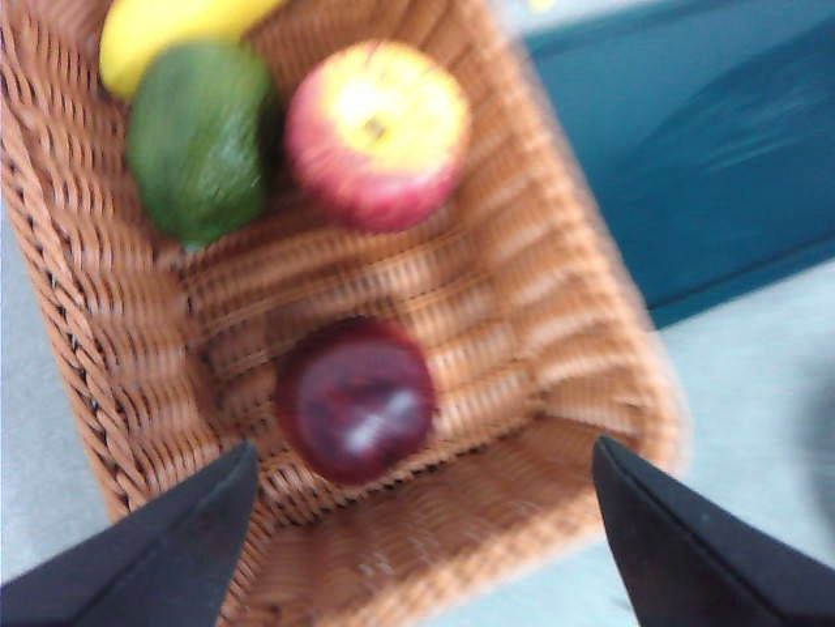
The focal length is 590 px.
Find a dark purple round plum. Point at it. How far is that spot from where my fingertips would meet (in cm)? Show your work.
Where the fingertips would meet: pixel (432, 456), depth: about 12.3 cm
Dark purple round plum: pixel (356, 399), depth: about 20.0 cm
Forward = object depth - fingertip depth = 20.0 - 12.3 = 7.7 cm
Right of the fingertips: about -2.5 cm
Down from the fingertips: about -0.1 cm
Total distance = sqrt(forward^2 + right^2 + down^2) = sqrt(7.7^2 + (-2.5)^2 + (-0.1)^2) = 8.1 cm
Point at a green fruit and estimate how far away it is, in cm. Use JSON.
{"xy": [200, 137], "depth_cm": 21.5}
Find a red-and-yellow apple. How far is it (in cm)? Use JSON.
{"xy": [376, 129], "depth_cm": 21.0}
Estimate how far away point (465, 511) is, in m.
0.225
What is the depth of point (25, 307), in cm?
25.9
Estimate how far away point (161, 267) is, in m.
0.250
